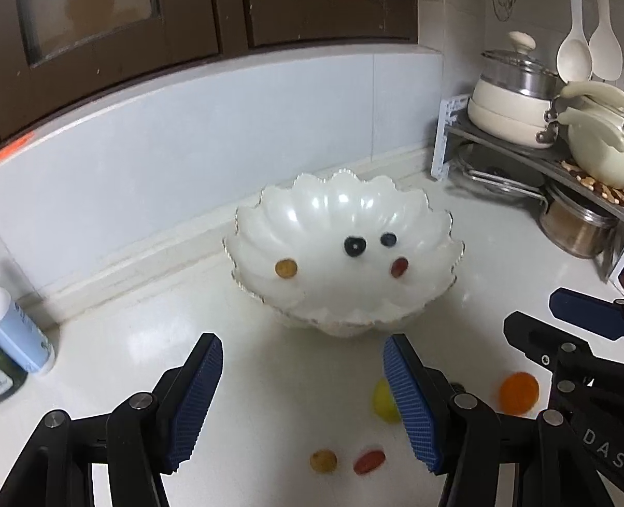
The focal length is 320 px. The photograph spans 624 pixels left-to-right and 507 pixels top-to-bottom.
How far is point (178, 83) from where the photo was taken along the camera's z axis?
1.031 feet

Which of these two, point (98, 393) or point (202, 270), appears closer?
point (98, 393)

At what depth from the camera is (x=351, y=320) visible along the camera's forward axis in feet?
1.135

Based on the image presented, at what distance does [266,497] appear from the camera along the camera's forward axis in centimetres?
21.5

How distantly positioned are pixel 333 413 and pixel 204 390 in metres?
0.224

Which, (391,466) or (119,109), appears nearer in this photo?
(391,466)

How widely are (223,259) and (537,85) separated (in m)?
0.565

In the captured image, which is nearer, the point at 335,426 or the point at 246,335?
the point at 335,426

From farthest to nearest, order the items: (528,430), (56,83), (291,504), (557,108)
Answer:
(557,108) > (56,83) > (291,504) > (528,430)

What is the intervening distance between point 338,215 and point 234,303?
203mm

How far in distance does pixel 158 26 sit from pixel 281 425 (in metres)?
0.491

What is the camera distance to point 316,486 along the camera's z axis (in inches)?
8.78

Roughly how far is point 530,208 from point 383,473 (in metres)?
0.551

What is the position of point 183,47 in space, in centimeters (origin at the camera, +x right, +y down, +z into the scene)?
(-17.0, -27.7, 33.8)

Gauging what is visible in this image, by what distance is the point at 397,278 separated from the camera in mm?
392

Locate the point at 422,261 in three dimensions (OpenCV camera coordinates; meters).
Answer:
(0.142, 0.010, 0.393)

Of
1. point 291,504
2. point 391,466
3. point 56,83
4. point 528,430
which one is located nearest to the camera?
point 528,430

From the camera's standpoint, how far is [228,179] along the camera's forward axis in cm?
42.5

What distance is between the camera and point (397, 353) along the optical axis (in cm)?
10.2

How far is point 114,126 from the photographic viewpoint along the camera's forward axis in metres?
0.296

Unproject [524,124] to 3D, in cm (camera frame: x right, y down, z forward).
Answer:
(33.7, -20.4, 39.3)

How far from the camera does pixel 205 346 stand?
0.336 feet

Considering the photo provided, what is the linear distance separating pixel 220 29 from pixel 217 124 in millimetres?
147
